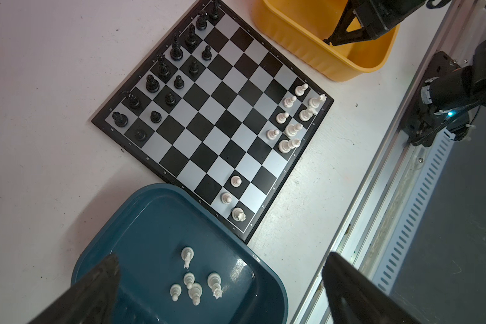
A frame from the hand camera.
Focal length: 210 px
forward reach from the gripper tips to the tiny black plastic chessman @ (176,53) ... 28.5 cm
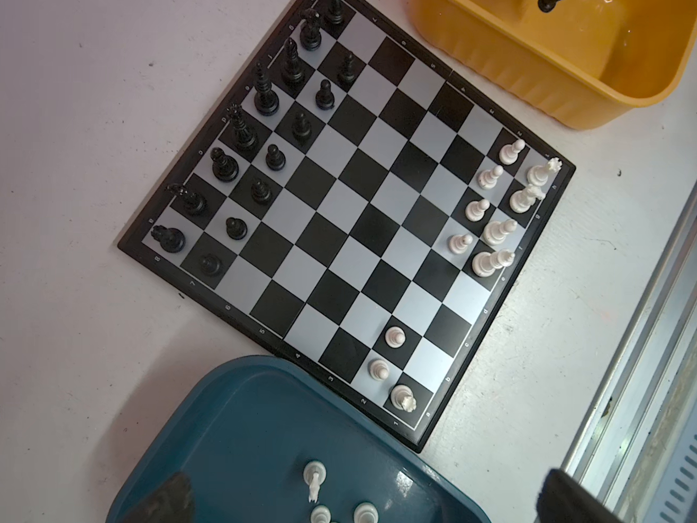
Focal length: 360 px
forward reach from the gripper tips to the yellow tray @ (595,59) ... 35.0 cm
